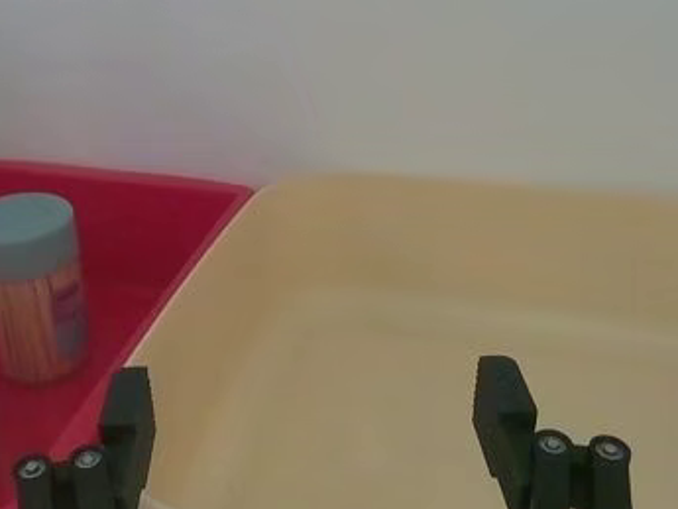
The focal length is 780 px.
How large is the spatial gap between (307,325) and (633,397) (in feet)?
0.523

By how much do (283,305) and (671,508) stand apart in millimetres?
199

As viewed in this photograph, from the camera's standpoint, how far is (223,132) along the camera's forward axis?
16.35 inches

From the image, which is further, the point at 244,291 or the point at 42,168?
the point at 42,168

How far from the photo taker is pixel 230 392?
0.355 m

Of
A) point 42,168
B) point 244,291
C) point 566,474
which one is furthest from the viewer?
point 42,168

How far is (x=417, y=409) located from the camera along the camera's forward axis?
0.362 m

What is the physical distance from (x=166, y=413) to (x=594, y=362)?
214mm

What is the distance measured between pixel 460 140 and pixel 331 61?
77 mm

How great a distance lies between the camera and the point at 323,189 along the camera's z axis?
404 mm

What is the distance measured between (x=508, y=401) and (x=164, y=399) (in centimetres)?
16.1

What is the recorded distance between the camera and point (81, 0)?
391 millimetres

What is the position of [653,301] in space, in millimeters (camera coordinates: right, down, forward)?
(158, 23, 402)

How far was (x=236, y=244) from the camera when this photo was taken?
357mm

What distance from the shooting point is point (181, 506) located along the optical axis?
1.001 ft

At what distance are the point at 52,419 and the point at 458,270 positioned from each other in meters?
0.215

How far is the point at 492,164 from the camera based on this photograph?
39.8 centimetres

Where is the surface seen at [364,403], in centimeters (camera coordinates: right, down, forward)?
(1.1, 6.9, 36.3)

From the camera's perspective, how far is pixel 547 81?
0.374 metres

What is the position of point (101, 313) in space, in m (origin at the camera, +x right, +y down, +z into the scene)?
(-0.127, 0.032, 0.408)

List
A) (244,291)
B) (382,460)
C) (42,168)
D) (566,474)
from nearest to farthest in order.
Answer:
1. (566,474)
2. (382,460)
3. (244,291)
4. (42,168)

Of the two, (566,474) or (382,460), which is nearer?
(566,474)

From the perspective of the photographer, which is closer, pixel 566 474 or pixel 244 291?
pixel 566 474
